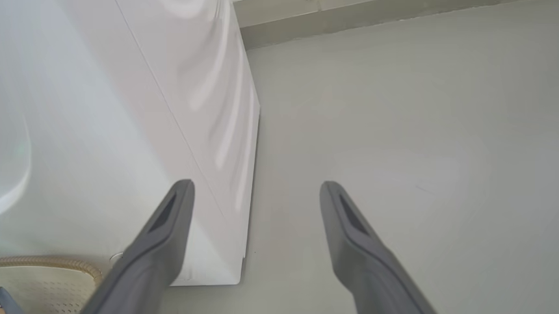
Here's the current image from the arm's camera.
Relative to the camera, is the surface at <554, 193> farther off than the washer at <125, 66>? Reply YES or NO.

YES.

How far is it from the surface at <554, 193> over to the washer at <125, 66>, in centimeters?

Approximately 57.7 cm.

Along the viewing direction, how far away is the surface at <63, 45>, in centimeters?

Approximately 19.4 cm.

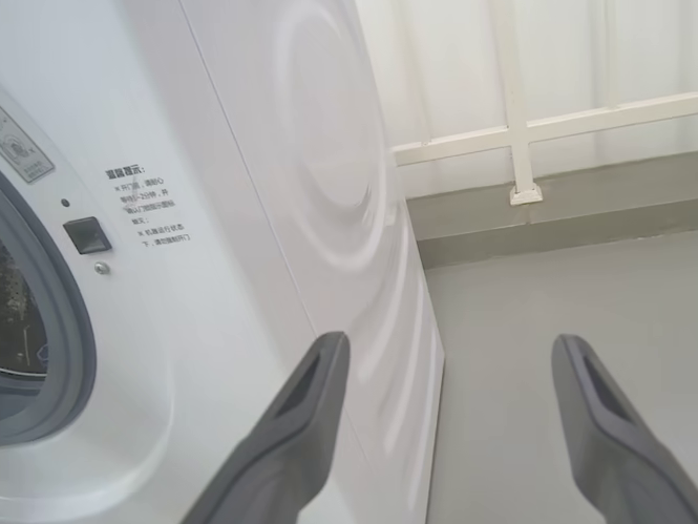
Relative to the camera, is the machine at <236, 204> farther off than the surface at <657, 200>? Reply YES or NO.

NO.

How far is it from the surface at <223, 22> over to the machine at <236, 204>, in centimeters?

Approximately 10.7 cm.

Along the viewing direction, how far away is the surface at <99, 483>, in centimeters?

Approximately 46.8 cm.

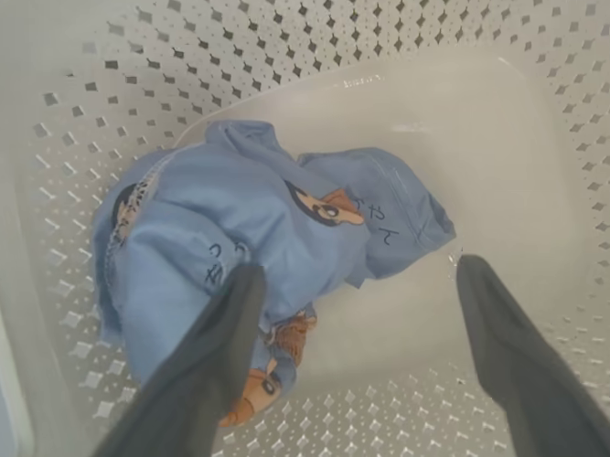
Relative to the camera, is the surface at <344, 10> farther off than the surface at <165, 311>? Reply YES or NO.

YES.

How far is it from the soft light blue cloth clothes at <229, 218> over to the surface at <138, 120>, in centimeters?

Approximately 9.4 cm.

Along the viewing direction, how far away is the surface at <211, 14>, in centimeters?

Approximately 20.2 cm.

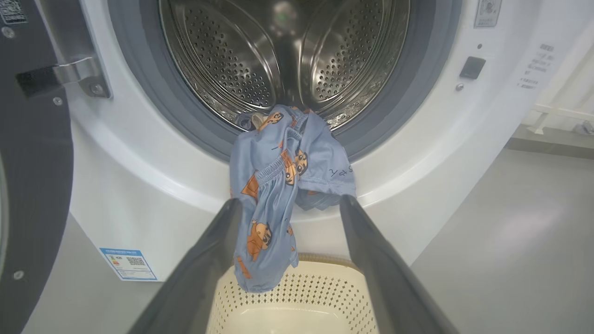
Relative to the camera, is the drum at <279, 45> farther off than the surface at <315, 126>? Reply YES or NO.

YES.

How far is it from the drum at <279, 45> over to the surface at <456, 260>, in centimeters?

Approximately 71.3 cm.

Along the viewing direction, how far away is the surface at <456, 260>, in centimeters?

Approximately 59.0 cm.

